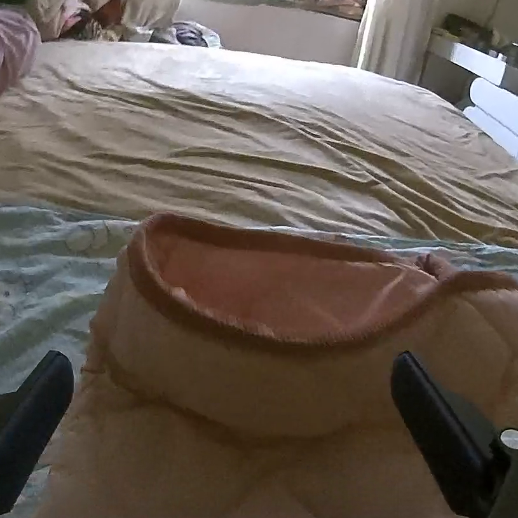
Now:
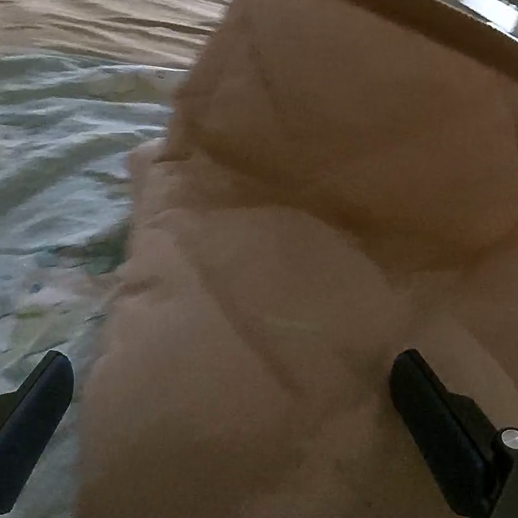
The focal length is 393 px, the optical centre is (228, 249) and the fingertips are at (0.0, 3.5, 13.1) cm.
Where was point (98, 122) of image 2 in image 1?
[76, 280]
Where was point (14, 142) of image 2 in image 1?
[12, 299]
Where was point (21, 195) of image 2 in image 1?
[18, 350]
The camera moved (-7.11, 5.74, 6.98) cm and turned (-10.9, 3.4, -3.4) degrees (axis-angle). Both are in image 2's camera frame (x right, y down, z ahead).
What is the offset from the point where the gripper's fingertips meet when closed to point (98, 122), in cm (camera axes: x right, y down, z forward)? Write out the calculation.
Same point in image 1: (76, 280)
Lens distortion: too large to triangulate
Estimated depth ≈ 30.7 cm
Right of the camera ≈ -11.1 cm
Down from the camera ≈ -10.7 cm
From the fingertips = (right, down, depth) - fingertips = (-11.1, -10.7, 30.7) - (0.0, 3.5, 13.1) = (-11.1, -14.2, 17.6) cm
Would closing now pinch that exact spot? no
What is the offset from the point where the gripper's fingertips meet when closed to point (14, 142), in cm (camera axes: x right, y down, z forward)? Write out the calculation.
Same point in image 1: (12, 299)
Lens distortion: too large to triangulate
Estimated depth ≈ 27.5 cm
Right of the camera ≈ -17.3 cm
Down from the camera ≈ -8.7 cm
From the fingertips = (right, down, depth) - fingertips = (-17.3, -8.7, 27.5) - (0.0, 3.5, 13.1) = (-17.3, -12.2, 14.4) cm
Would closing now pinch that exact spot? no
